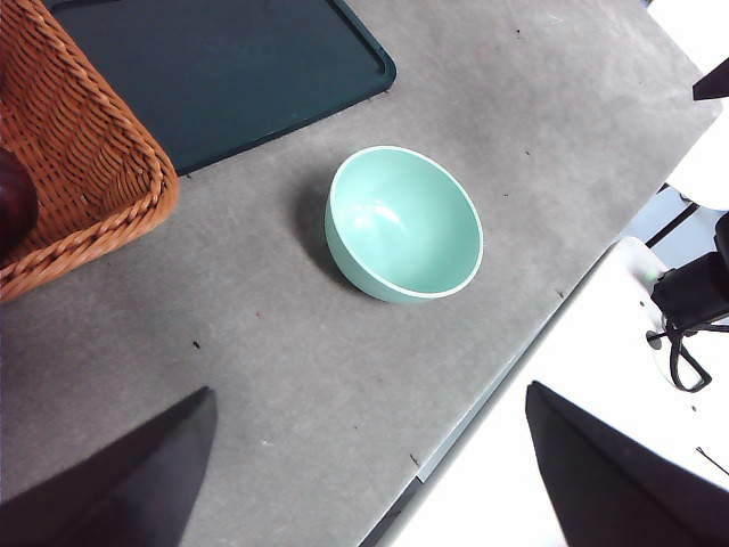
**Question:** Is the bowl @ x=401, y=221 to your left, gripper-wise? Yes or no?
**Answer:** No.

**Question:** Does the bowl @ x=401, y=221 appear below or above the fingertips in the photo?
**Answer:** Above.

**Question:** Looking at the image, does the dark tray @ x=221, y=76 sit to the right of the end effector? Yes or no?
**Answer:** No.

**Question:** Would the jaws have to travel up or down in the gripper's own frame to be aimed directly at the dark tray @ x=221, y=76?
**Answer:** Up.

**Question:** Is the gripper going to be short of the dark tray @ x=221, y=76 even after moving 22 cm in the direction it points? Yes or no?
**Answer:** Yes.

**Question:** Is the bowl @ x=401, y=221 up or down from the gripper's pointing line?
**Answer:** Down.

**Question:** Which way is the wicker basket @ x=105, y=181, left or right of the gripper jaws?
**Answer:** Left.

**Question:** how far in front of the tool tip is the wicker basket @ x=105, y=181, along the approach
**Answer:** About 19.9 cm.

